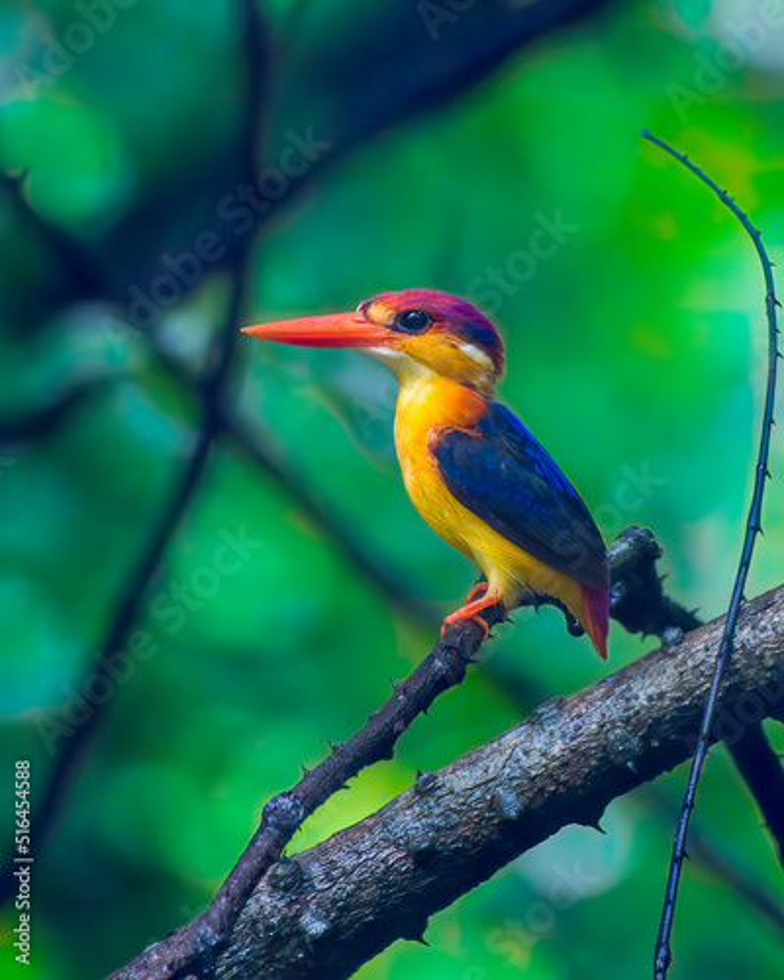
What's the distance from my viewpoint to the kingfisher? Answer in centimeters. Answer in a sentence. Relative to the camera, the kingfisher sits at a depth of 34 centimetres.
